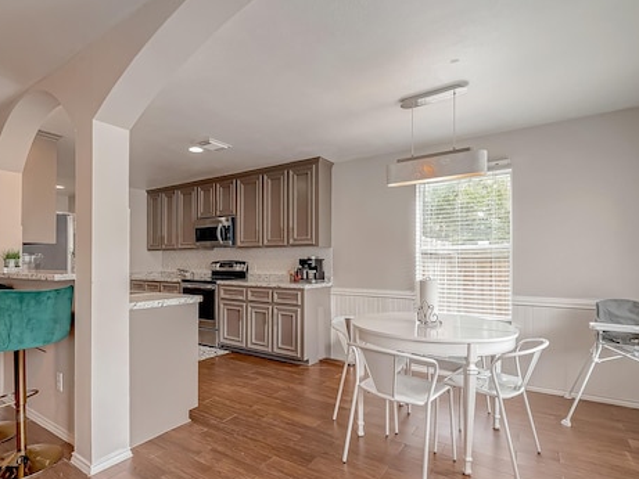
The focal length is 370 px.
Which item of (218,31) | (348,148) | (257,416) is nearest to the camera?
(218,31)

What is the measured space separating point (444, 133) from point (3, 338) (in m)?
3.95

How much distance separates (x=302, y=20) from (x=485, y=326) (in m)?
2.28

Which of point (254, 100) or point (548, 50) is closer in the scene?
point (548, 50)

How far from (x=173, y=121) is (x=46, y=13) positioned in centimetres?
148

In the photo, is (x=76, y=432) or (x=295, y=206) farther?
(x=295, y=206)

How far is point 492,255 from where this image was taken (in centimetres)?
396

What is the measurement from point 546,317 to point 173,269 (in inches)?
225

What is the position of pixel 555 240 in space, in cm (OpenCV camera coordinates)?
(218, 2, 366)

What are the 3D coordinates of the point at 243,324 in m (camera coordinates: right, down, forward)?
(-1.04, 1.16, 4.86)

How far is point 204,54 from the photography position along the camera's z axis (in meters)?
2.28

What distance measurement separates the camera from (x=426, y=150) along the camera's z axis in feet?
14.1

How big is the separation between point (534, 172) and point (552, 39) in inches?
67.8

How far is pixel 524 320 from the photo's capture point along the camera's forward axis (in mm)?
3736

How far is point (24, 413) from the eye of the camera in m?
2.06

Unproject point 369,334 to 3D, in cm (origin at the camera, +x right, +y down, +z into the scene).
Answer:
(33, 64, 249)

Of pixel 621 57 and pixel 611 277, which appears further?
pixel 611 277

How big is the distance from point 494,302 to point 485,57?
2425 mm

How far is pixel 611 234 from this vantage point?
345 cm

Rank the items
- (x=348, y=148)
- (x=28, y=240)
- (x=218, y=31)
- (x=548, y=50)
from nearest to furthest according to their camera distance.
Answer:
(x=218, y=31), (x=548, y=50), (x=28, y=240), (x=348, y=148)

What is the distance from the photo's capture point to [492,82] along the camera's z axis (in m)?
2.79

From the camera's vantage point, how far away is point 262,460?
2213 mm

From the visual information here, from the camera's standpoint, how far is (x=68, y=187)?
19.9 ft
